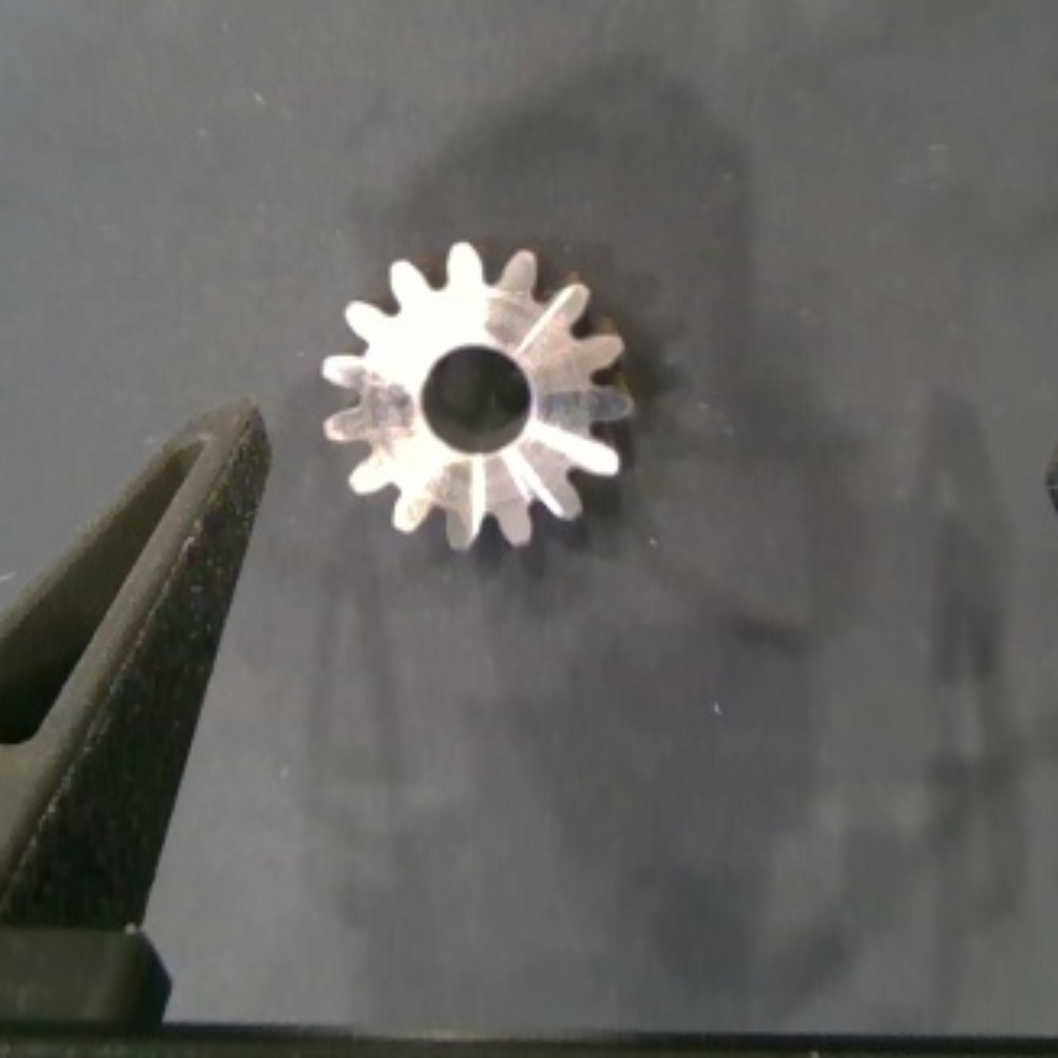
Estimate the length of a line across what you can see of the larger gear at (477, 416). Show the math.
Actual size ~ 4.3 cm
Edges: (477, 253), (477, 535)
Size in pixels = 535 - 253 = 282 px
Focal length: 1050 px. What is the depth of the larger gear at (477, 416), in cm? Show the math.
Distance = focal length * actual size / size in pixels = 1050 * 4.3 / 282 = 16.0 cm
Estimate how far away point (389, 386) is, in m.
0.16
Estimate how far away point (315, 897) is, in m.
0.20
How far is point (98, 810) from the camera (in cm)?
8.0
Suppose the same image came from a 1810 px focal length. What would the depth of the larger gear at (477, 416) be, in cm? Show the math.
Distance = focal length * actual size / size in pixels = 1810 * 4.3 / 282 = 27.6 cm
